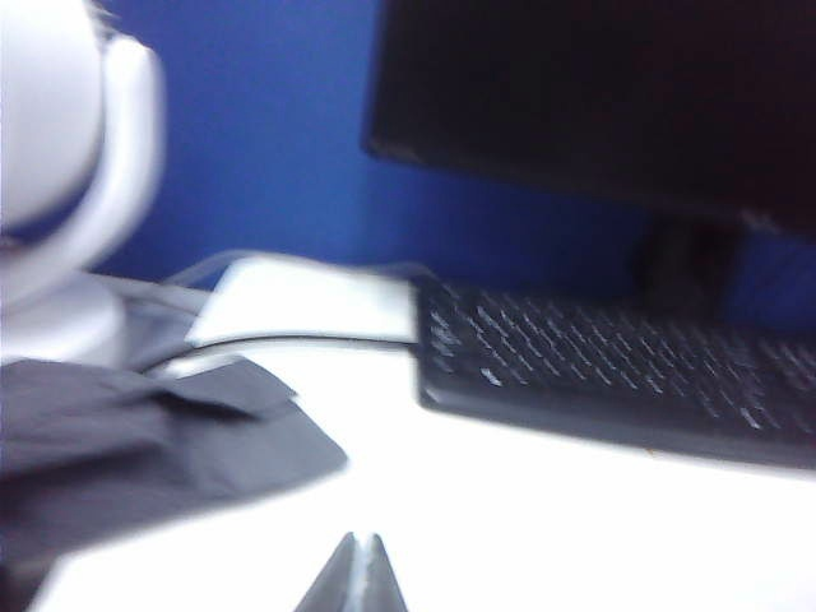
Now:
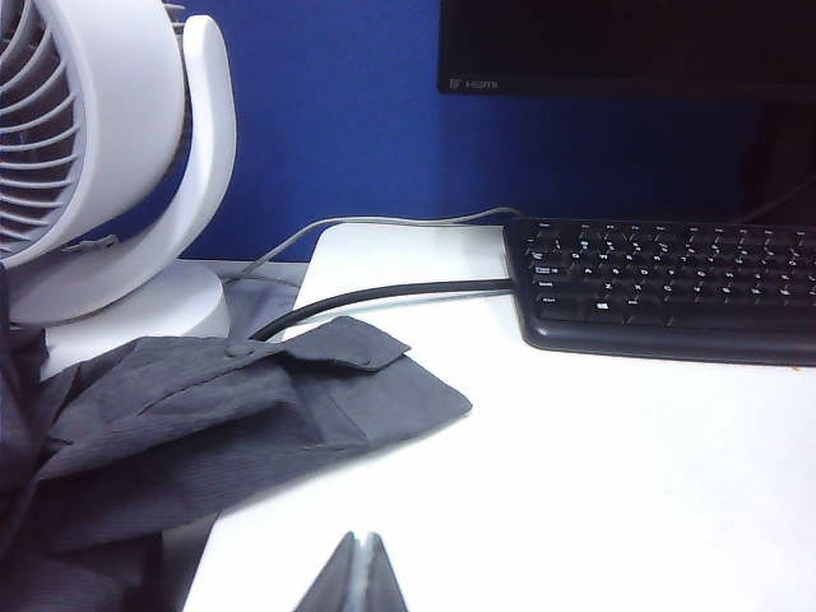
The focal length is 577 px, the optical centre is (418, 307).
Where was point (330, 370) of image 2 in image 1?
[212, 411]
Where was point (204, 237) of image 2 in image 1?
[108, 254]
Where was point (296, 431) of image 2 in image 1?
[164, 473]
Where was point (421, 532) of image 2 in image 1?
[280, 589]
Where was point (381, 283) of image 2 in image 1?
[285, 329]
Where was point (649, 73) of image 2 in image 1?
[557, 169]
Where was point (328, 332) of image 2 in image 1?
[218, 371]
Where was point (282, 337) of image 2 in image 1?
[170, 369]
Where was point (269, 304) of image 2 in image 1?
[164, 330]
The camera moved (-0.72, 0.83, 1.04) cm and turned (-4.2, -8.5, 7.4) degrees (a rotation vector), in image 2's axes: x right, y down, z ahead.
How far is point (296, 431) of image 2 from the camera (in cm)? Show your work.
In image 1: (164, 473)
Lens distortion: small
With the camera's turn undone = (164, 473) rotated by (4.2, 8.5, -7.4) degrees = (283, 445)
Shift in y = 445 − 431 = 14 px
Pixels from centre = 445 − 307 = 138 px
Depth = (focal length × move down − pixels from centre × move ahead) ÷ shift = (577 × 0.83 − 138 × 1.04) ÷ 14 = (478.91 − 143.52) ÷ 14 = 335.39 ÷ 14 = 24.0 cm
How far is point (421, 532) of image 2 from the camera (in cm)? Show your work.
In image 1: (280, 589)
Lens distortion: small
With the camera's turn undone = (280, 589) rotated by (4.2, 8.5, -7.4) degrees = (403, 543)
Shift in x = 403 − 421 = -18 px
Pixels from centre = 403 − 418 = -15 px
Depth = (focal length × move right − pixels from centre × move ahead) ÷ shift = (577 × (-0.72) − (-15) × 1.04) ÷ (-18) = (-415.44 − (-15.6)) ÷ (-18) = -399.84 ÷ (-18) = 22.2 cm
